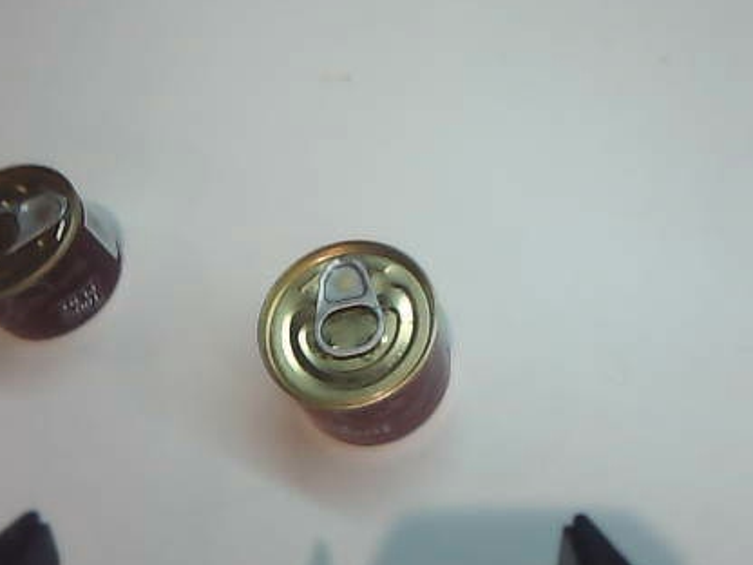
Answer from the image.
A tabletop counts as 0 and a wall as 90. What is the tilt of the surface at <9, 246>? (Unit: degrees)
1°

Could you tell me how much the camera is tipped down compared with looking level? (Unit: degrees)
60°

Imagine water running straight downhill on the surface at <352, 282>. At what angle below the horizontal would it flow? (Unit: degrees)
2°

